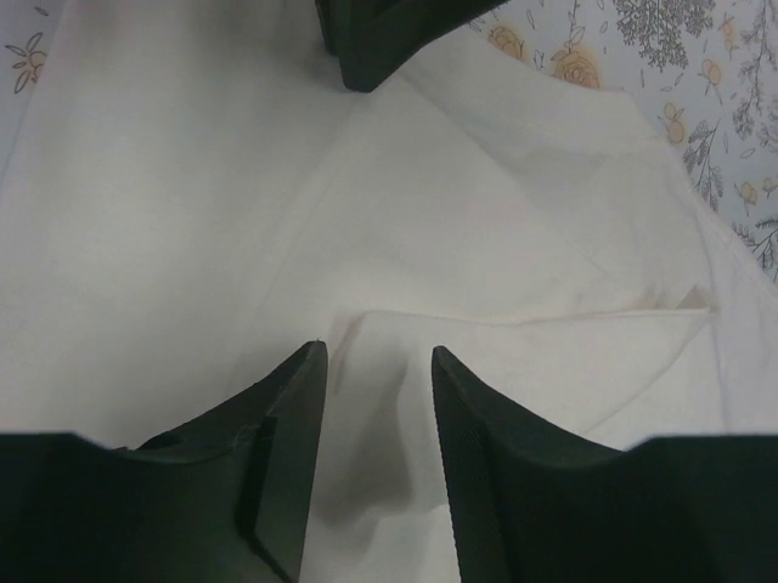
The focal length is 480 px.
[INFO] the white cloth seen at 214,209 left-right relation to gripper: left
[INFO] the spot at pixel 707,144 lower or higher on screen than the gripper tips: higher
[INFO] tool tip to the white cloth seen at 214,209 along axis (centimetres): 4.0
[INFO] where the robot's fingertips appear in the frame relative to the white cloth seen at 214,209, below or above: below
